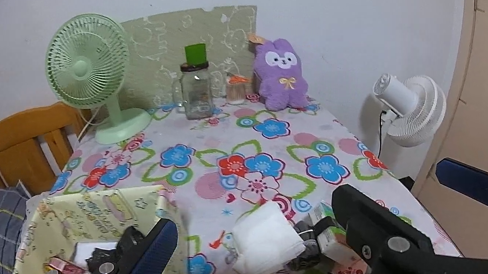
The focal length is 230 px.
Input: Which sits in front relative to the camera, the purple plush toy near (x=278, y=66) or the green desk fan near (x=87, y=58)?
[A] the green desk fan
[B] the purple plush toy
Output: [A] the green desk fan
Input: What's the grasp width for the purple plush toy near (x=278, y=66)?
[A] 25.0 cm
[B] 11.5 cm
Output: [B] 11.5 cm
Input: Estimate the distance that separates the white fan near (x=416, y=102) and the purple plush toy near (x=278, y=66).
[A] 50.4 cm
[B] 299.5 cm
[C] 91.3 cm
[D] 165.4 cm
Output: [A] 50.4 cm
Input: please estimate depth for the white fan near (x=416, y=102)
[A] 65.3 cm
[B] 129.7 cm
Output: [A] 65.3 cm
